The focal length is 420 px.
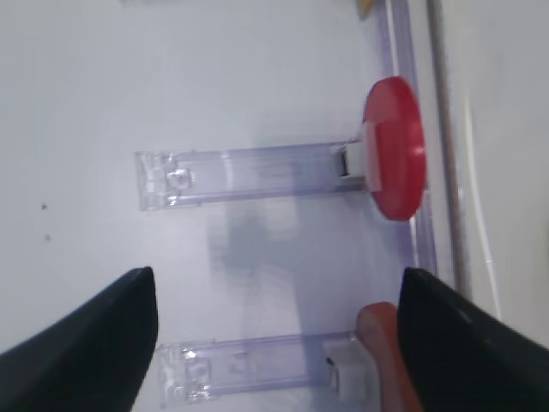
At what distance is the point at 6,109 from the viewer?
0.272m

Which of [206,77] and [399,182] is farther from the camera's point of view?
[206,77]

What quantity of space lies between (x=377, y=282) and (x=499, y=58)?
175 millimetres

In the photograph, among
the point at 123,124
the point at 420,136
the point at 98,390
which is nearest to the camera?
the point at 98,390

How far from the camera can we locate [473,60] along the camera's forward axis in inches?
11.48

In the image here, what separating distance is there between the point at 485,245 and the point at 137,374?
258 mm

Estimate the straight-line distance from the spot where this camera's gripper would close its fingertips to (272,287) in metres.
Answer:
0.165

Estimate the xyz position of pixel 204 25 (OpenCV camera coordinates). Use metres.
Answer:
(-0.047, -0.107, 0.281)

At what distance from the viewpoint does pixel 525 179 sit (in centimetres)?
29.1

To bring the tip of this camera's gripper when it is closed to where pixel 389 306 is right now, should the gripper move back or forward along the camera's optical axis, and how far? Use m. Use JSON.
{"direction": "forward", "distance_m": 0.104}

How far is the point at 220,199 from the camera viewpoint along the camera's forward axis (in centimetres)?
28.0

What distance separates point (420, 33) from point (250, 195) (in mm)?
160

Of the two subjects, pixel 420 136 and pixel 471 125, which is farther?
pixel 471 125

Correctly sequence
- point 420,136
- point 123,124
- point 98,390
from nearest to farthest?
point 98,390
point 420,136
point 123,124

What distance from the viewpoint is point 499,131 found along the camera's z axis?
0.955 ft

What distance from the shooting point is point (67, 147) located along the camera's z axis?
274 mm

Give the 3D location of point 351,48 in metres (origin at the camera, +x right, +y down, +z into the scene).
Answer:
(0.051, -0.094, 0.286)

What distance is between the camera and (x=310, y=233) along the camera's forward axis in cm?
28.3

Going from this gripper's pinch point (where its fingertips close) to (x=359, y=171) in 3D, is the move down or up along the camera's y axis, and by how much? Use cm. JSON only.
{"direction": "up", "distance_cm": 3.7}

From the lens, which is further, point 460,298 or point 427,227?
point 427,227

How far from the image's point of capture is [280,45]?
0.930 ft

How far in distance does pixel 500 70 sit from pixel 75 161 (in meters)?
0.292

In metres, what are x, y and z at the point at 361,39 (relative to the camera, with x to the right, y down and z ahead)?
(0.058, -0.100, 0.286)

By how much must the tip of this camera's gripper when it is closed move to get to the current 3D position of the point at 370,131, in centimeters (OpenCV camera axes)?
(5.3, -6.0, 12.1)

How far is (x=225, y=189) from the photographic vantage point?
0.280m

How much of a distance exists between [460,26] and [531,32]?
50 mm

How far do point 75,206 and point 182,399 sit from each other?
5.67 inches
